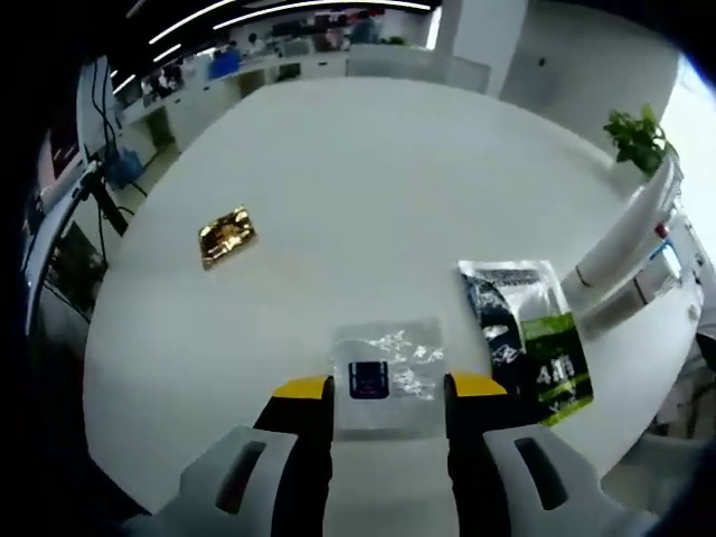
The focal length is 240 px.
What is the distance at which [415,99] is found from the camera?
49.8 centimetres

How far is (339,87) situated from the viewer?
535mm

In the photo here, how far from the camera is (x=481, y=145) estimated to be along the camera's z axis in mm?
360

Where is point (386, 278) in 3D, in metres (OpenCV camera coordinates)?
(0.004, 0.002, 0.190)

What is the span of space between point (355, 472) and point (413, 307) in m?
0.127

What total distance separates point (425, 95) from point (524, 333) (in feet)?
2.256

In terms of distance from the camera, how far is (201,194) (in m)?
0.237

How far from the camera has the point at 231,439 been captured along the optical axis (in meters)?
0.051

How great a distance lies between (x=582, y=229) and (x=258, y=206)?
449 mm

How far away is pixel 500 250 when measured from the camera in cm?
21.9

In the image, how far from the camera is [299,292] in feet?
0.579

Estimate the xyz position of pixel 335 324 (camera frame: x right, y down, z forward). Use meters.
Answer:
(-0.034, 0.035, 0.165)

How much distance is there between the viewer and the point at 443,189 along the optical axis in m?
0.263

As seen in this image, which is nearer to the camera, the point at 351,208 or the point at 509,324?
the point at 509,324

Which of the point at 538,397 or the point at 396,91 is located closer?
the point at 538,397

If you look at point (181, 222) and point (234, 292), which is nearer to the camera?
point (234, 292)

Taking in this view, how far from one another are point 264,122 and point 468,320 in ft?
1.650

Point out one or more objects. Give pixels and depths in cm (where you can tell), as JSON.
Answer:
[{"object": "clear sachet", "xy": [387, 375]}, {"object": "gold packet", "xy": [226, 234], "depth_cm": 20.2}, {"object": "white table", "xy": [369, 190], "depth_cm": 24.9}, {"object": "green-black pouch", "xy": [526, 341], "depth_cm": 16.2}]
